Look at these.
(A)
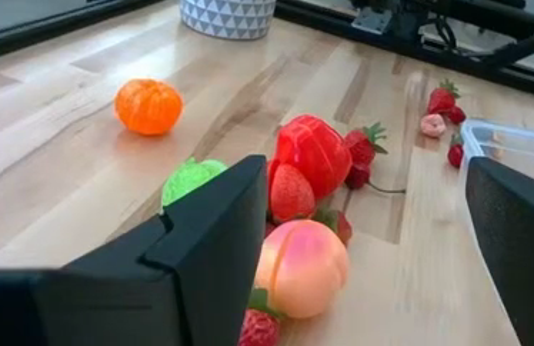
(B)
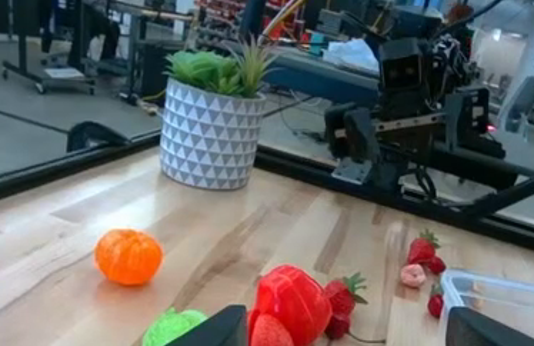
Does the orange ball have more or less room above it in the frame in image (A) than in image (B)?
Less.
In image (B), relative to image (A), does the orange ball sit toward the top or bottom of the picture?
Bottom.
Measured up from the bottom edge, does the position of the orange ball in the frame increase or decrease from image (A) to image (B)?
Decrease.
